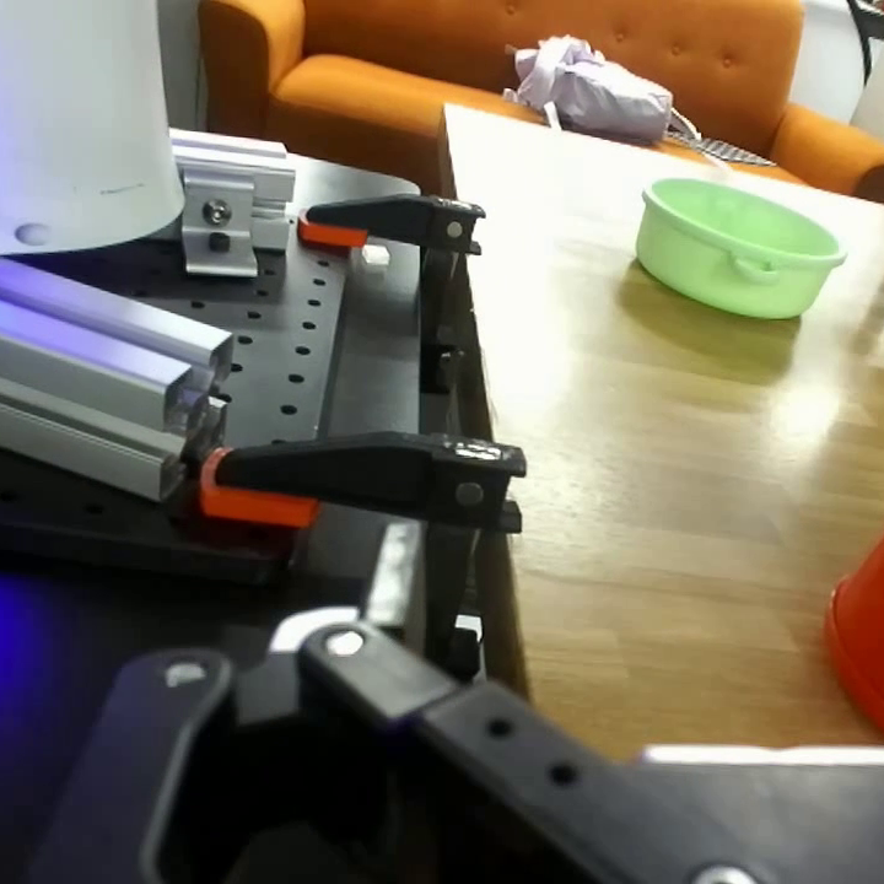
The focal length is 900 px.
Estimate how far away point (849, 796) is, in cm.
9.0
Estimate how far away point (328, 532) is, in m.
0.324
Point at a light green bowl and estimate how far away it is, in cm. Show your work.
Pixel: (731, 247)
Opposite edges: (642, 217), (823, 283)
Size in the image = √((823 − 642)² + (283 − 217)²) = 193 px
Physical size ≈ 13.5 cm
Distance = focal length × physical size ÷ size in the image = 900 × 13.5 ÷ 193 = 63.0 cm
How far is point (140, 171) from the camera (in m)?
0.338
